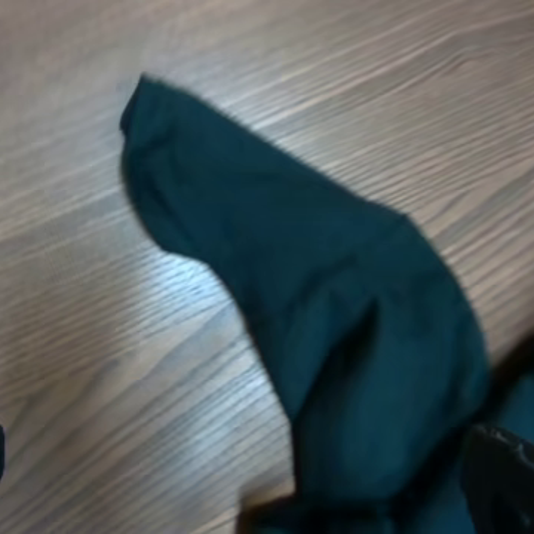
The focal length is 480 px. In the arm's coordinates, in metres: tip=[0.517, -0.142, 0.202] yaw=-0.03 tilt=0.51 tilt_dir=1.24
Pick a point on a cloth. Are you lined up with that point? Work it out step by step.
Cloth: at (341, 284)
Where the gripper would land: (177, 332)
Gap right in the picture ≈ 0.100 m
Gap up in the picture ≈ 0.031 m
Picture right, in the arm's axes = (cos(yaw), sin(yaw)) = (cos(-0.03), sin(-0.03)) = (1.000, -0.030)
Picture up, in the arm's axes = (-sin(yaw), cos(yaw)) = (0.030, 1.000)
Move = gap right * picture right + gap up * picture up = 0.100 * (1.000, -0.030) + 0.031 * (0.030, 1.000) = (0.101, 0.028) m
New position = tip + move = (0.517, -0.142) + (0.101, 0.028) = (0.618, -0.114) m
Length of the move = sqrt(0.101^2 + 0.028^2) = 0.105 m
Lined up (within 0.02 m)? 0.105 >= 0.02, so no
